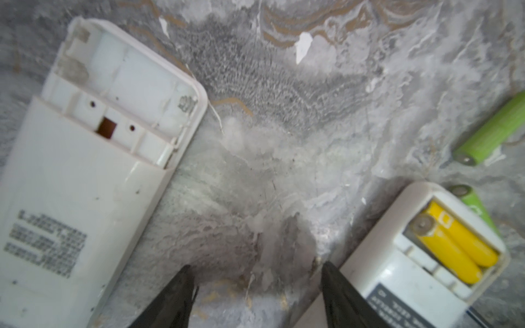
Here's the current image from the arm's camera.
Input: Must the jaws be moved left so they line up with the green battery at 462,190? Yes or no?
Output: no
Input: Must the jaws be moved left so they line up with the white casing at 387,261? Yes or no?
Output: no
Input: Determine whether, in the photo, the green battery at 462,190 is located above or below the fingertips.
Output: above
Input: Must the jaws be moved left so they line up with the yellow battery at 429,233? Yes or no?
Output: no
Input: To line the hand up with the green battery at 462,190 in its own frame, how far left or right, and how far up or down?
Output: right: 107 mm / up: 36 mm
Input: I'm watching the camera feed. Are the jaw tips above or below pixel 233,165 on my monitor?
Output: below
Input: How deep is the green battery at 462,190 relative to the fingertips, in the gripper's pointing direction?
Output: 17 mm
